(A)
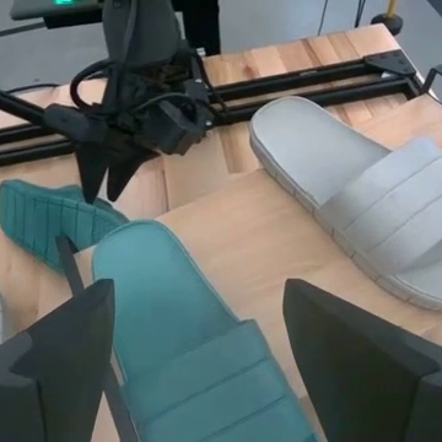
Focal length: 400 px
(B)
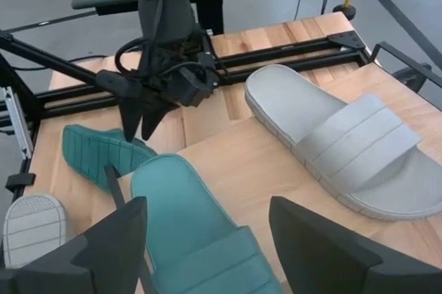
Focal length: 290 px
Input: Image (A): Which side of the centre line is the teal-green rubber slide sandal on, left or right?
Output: Left
